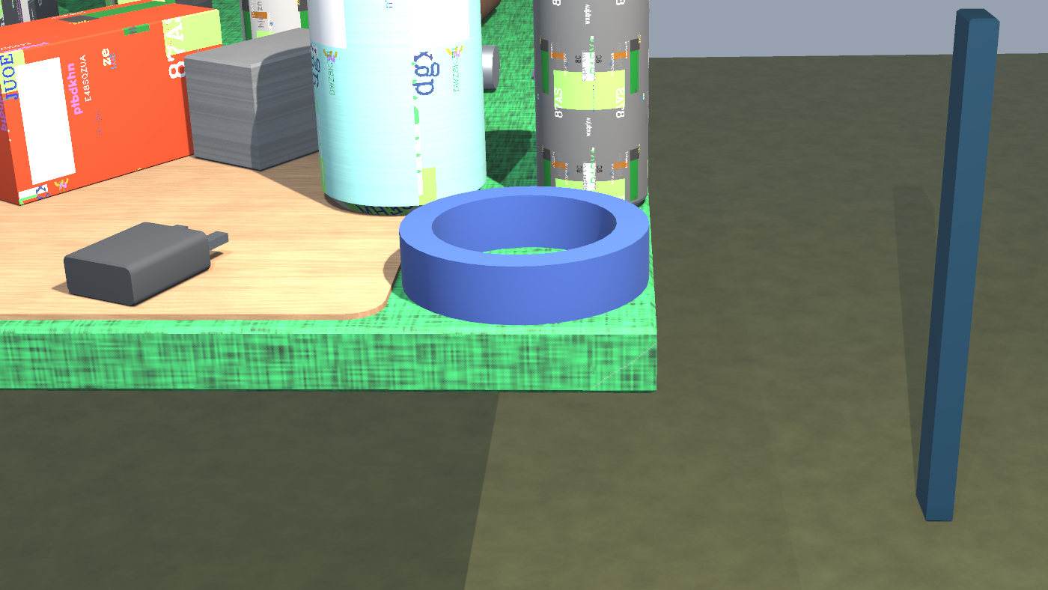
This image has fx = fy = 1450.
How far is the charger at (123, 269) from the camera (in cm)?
58.6
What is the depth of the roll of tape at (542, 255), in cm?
57.9
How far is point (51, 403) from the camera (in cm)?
266.1
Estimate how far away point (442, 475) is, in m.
2.368
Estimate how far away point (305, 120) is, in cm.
76.9
